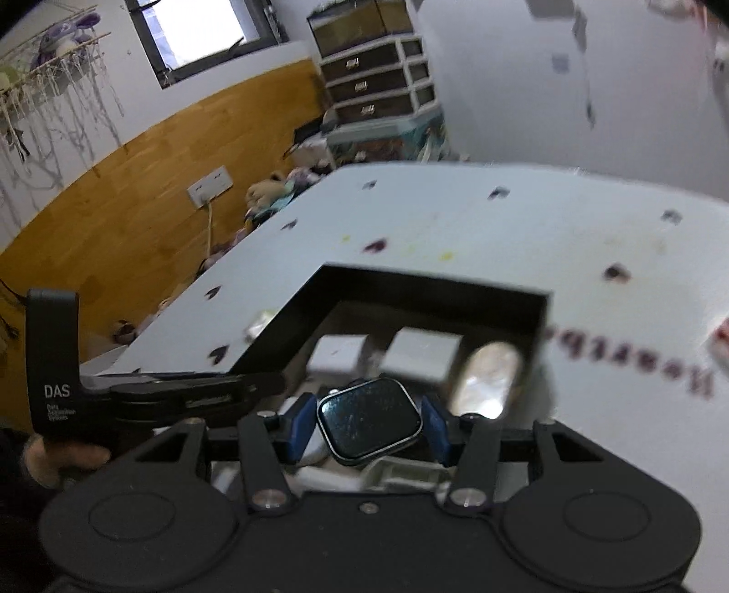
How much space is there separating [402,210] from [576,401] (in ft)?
1.213

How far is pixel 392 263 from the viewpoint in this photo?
0.397 m

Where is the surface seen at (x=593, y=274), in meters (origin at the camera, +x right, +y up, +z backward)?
(0.220, 0.041, -0.284)

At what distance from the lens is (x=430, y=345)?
25.0 cm

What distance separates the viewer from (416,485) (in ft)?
0.604

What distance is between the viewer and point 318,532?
0.047m

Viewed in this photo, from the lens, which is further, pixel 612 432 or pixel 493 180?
pixel 493 180

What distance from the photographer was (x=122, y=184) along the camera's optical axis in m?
0.804

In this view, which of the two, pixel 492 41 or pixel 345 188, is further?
pixel 492 41

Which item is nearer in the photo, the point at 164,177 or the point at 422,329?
the point at 422,329

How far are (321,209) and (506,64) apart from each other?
0.863 m

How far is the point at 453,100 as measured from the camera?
1.039m

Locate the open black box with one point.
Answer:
(538, 319)

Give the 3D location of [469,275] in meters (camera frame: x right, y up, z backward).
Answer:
(0.101, 0.042, -0.341)

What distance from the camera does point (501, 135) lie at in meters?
1.029

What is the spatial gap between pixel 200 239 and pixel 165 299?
0.812 feet

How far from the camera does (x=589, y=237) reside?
1.057ft

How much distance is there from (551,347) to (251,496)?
10.05 inches
